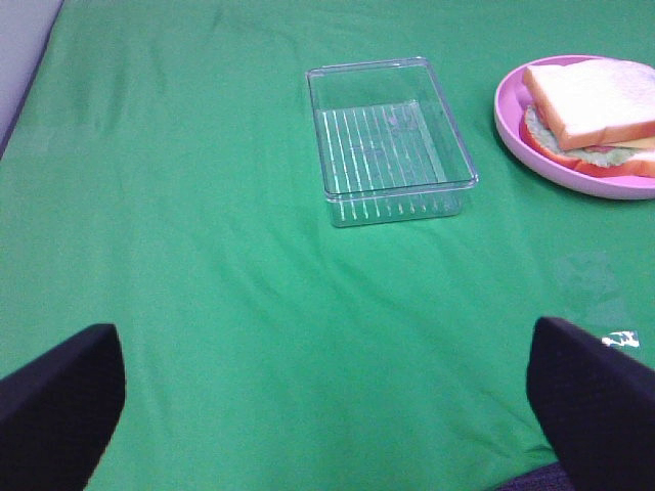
**Question:** Would you say the sandwich located at x=590, y=120 is left or right of the gripper? Answer in JSON.
**Answer:** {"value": "right"}

**Question:** How much does the wrist need to advance for the fingertips to be even with the sandwich located at x=590, y=120, in cm? Answer in JSON.
**Answer:** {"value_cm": 36.7}

